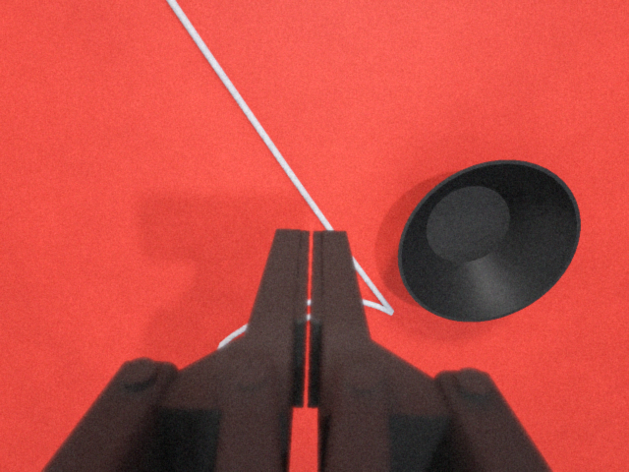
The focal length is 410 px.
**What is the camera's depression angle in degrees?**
64

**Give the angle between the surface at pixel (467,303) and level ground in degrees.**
55

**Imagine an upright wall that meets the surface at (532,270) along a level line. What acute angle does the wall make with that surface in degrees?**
36

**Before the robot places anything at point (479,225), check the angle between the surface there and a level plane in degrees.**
0

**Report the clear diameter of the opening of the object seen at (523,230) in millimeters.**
80

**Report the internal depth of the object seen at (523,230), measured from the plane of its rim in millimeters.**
25

